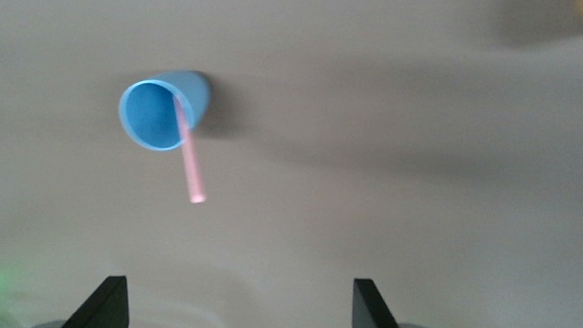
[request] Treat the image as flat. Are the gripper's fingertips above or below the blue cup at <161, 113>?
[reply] below
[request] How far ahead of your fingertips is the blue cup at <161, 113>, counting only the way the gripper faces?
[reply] 33.1 cm
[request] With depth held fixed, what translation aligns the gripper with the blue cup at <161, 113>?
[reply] 12.2 cm left; 6.6 cm up
